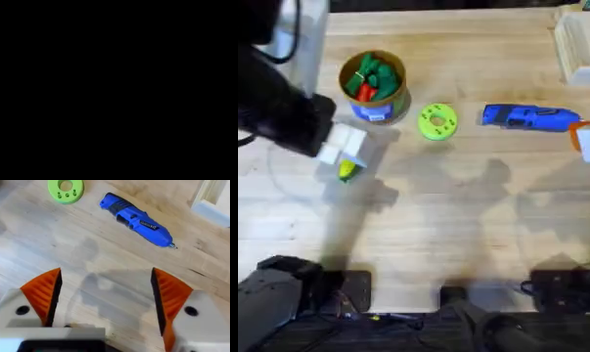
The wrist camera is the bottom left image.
As the crow flies, the pale wooden box located at (222, 201) to the screwdriver located at (136, 219) is 215 mm.
The camera sees the screwdriver located at (136, 219) at a depth of 431 mm.
The pale wooden box located at (222, 201) has a depth from the camera of 445 mm.
Measured from the camera, the point at (226, 270) is 500 mm away.
The point at (127, 208) and the point at (128, 199) sit about 56 mm from each other.
Of the point at (127, 208) and the point at (228, 317), nearest the camera position is the point at (127, 208).
The 3D distance between the point at (30, 248) and the point at (96, 282) comes to 193 mm.
